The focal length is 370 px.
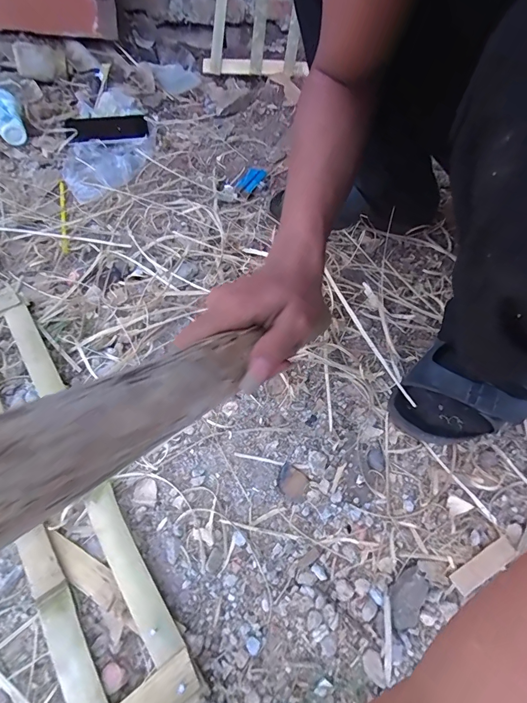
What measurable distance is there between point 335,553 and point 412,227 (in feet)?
1.550

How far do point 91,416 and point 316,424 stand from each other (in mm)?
317

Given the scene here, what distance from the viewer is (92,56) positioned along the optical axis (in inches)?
38.65

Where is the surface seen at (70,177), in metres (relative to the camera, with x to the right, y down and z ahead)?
(-0.347, -0.312, 0.662)

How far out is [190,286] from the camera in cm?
53.1

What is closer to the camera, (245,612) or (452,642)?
(452,642)

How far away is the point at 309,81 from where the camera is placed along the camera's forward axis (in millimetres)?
353

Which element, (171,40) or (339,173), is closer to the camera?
(339,173)

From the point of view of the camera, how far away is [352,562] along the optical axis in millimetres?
348

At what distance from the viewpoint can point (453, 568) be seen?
0.341 m

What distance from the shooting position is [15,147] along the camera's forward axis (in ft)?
2.406

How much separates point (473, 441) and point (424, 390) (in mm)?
79

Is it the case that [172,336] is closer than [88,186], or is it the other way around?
[172,336]

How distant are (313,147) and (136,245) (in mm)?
334

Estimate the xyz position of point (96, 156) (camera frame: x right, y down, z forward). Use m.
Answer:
(-0.335, -0.392, 0.741)

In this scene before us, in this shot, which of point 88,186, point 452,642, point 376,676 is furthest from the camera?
point 88,186

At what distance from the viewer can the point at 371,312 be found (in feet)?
1.691

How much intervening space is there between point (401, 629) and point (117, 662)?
0.798 ft

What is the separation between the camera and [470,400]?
0.395m

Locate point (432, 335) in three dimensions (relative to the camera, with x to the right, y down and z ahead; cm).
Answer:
(22.4, -2.1, 48.8)

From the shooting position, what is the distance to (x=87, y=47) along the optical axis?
3.280 feet

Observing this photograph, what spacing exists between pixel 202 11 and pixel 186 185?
0.745 meters

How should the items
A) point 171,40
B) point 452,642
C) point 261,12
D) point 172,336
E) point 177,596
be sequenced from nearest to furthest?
point 452,642 → point 177,596 → point 172,336 → point 261,12 → point 171,40
